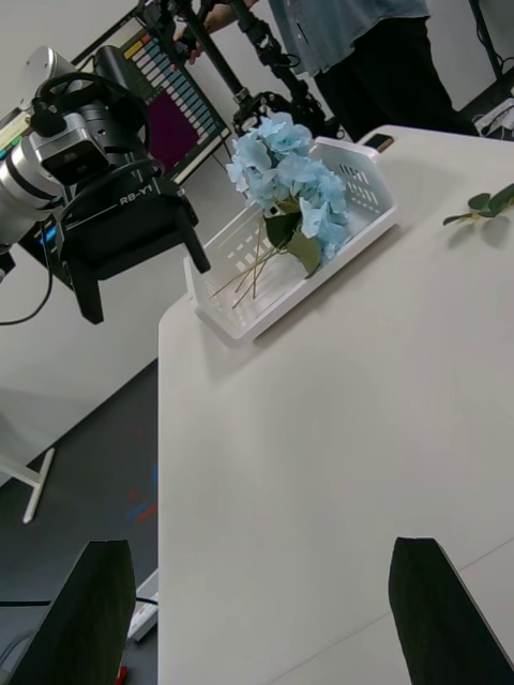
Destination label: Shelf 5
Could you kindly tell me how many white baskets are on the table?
There is one white basket on the table.
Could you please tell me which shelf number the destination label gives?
Shelf 5
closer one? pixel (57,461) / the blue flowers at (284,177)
the blue flowers at (284,177)
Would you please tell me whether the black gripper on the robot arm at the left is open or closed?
It is open.
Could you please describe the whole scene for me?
A white table holds a white plastic basket with light blue flowers in it, and a sprig of green leaves lies near the right edge. Another robot arm with a black gripper reaches in from the left, and a person stands behind the table. Two dark gripper fingers show at the bottom of the view.
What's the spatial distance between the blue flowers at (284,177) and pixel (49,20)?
About 1.9 meters apart.
